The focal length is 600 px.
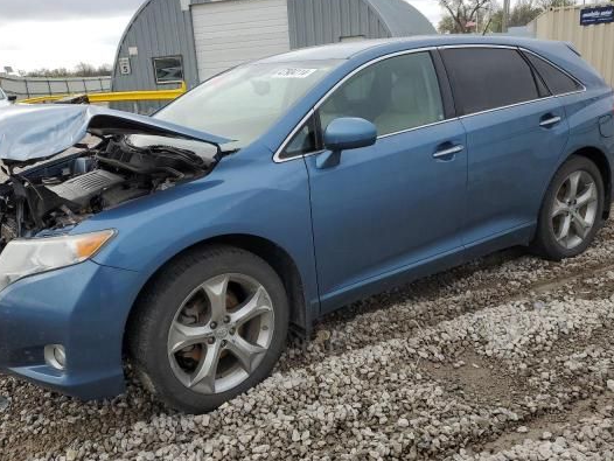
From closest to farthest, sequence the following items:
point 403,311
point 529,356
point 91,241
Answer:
point 91,241 → point 529,356 → point 403,311

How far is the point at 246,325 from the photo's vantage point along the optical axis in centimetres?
291

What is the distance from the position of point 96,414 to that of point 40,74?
4608 cm

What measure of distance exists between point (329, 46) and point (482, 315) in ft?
6.46

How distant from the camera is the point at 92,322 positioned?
238 cm

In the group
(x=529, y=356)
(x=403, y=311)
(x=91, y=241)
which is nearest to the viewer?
(x=91, y=241)

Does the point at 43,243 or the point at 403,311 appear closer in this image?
the point at 43,243

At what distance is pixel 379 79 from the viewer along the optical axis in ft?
11.0

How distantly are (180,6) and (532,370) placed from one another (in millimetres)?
18179

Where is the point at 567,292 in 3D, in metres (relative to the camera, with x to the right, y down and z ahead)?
(1.66, 0.39, 3.80)

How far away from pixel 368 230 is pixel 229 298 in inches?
32.5

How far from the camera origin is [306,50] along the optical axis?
3938 mm

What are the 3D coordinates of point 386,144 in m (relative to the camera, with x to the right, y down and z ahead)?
(0.43, -0.47, 3.22)

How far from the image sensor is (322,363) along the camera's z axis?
312cm

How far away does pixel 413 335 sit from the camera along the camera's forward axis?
336 centimetres

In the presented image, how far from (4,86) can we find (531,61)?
30910 mm

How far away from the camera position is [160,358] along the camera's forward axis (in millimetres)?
2535

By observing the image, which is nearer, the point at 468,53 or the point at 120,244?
the point at 120,244

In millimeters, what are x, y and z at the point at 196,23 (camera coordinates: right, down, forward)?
(-3476, -6511, 18727)

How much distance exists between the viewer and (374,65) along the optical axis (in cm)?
335

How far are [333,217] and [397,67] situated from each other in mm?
1066

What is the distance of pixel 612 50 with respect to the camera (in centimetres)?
1613

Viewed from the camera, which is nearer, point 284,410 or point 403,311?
point 284,410
